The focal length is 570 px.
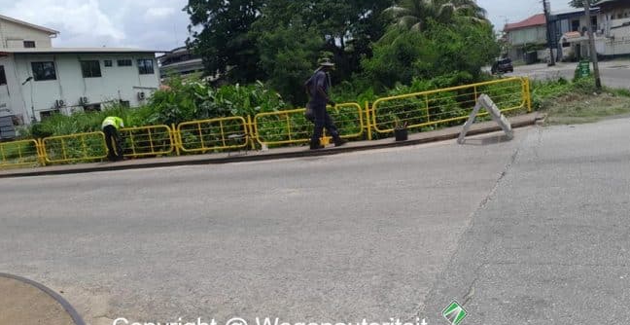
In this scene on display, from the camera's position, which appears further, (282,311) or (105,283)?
(105,283)

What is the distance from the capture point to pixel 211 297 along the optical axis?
5.31 metres

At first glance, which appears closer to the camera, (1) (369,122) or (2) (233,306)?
(2) (233,306)

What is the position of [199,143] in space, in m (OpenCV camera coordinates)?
(-3.52, -0.58, 17.31)

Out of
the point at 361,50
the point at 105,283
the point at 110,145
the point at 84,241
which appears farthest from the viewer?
the point at 361,50

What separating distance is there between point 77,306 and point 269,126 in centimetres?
1110

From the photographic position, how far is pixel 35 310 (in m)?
5.22

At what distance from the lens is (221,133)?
16.8 metres

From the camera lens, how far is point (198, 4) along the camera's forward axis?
52.0 meters

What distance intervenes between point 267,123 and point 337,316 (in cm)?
1201

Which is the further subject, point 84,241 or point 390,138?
point 390,138

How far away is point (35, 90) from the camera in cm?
3850

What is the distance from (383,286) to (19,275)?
4.45 m

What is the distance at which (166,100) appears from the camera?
767 inches

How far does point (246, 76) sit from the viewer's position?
51.0 metres

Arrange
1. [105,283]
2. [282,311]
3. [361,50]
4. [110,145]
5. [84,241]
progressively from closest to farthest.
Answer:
[282,311]
[105,283]
[84,241]
[110,145]
[361,50]

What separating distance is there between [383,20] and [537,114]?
29033mm

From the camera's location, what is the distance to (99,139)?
19.0m

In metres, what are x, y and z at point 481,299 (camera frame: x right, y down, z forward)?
(1.32, 1.08, 4.49)

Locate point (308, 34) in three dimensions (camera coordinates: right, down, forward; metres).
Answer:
(-0.45, -9.08, 40.19)

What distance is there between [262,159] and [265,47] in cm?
2803

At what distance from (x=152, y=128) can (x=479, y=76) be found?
11.4 metres

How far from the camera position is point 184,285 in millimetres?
5705
